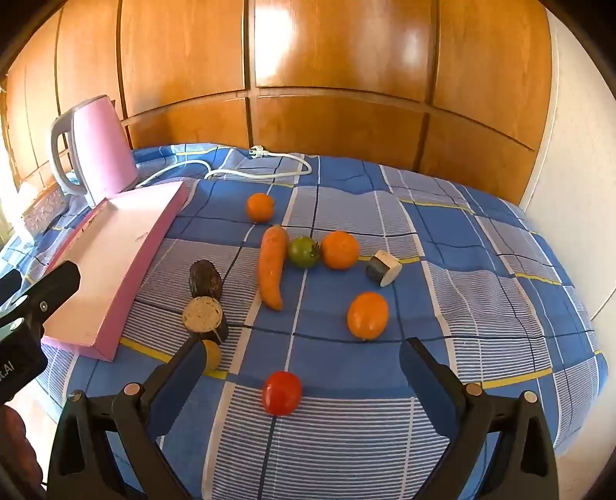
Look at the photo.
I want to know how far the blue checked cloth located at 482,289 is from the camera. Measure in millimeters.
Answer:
222
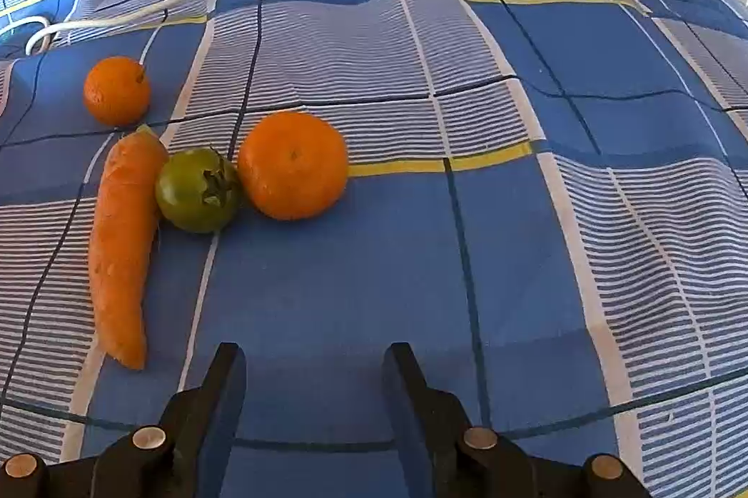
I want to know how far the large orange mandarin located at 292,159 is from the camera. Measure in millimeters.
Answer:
147
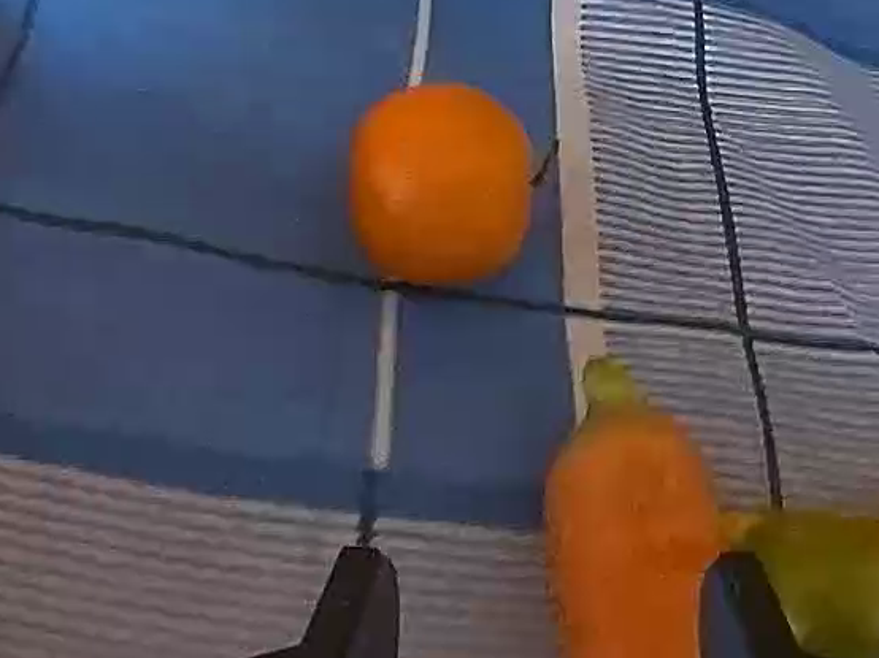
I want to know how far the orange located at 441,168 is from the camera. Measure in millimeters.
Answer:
173
